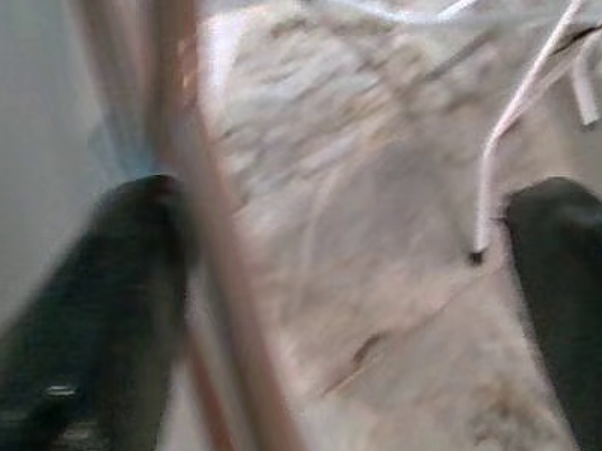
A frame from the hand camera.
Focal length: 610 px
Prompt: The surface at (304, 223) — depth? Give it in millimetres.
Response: The depth is 1012 mm.

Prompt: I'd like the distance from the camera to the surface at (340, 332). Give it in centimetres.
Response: It's about 99.5 cm away.

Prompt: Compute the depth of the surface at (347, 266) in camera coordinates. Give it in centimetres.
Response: I'd say 103.1 cm.

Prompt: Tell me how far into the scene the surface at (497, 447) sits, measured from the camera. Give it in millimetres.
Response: Roughly 1094 mm from the viewpoint.

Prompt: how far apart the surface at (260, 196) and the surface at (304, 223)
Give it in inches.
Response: Roughly 3.3 in in a straight line.

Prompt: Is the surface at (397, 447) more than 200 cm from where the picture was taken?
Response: no

